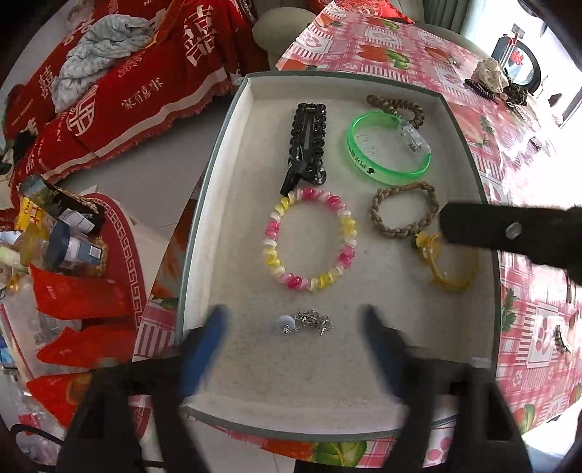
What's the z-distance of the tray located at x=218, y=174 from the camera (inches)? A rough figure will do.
The depth is 6 in.
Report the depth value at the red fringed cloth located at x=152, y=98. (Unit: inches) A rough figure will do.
26 in or so.
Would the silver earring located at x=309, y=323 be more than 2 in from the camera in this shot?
Yes.
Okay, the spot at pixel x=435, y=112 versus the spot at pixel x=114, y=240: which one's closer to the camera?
It looks like the spot at pixel x=435, y=112 is nearer.
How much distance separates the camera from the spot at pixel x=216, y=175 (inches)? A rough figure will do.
The depth is 6 in.
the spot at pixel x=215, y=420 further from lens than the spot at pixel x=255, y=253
No.
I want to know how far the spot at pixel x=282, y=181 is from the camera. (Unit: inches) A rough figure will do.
Roughly 7 in from the viewpoint.
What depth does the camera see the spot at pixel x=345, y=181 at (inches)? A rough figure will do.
Maybe 7 in.
